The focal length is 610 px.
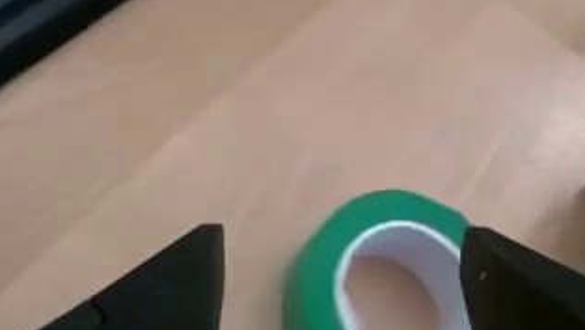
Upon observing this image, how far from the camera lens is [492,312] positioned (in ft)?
0.307

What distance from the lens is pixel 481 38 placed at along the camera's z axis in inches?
9.56

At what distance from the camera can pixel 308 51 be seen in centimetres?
21.8

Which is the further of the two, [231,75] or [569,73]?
[569,73]

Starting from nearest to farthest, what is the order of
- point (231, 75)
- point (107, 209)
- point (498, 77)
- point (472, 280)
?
1. point (472, 280)
2. point (107, 209)
3. point (231, 75)
4. point (498, 77)

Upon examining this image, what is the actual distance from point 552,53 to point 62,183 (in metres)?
0.197

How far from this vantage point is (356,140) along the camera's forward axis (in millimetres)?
205

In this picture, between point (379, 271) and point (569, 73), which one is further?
point (569, 73)

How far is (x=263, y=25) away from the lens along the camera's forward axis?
0.719 feet

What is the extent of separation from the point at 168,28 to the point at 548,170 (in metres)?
0.145

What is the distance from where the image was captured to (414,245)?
0.575 ft

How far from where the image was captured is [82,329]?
6.8 cm

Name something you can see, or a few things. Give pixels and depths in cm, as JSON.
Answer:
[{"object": "green tape roll", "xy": [388, 306], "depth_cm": 18.1}]

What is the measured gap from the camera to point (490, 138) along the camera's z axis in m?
0.220

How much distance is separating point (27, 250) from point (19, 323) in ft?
0.064

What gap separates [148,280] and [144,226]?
3.73 inches

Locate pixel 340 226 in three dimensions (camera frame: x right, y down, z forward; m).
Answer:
(0.013, 0.016, 0.162)

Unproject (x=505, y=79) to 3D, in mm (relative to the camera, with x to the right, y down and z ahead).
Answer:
(84, -34, 236)
